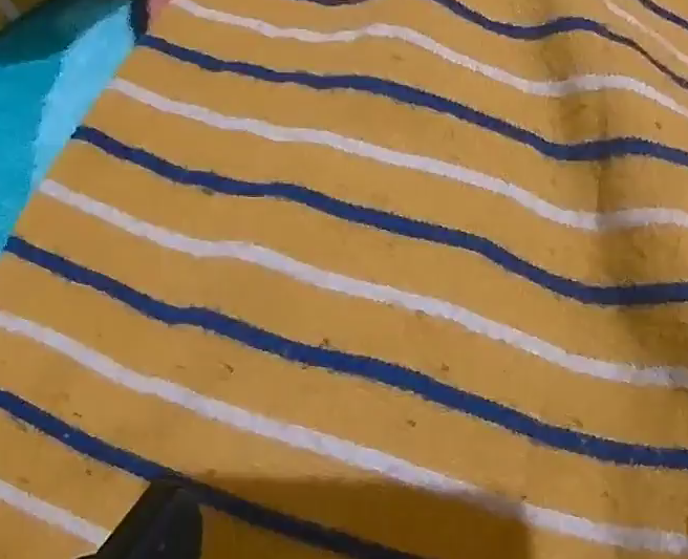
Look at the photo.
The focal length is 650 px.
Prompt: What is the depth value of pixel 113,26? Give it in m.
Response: 0.224

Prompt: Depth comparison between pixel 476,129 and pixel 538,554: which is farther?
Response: pixel 476,129

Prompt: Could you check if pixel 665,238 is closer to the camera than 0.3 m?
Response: yes

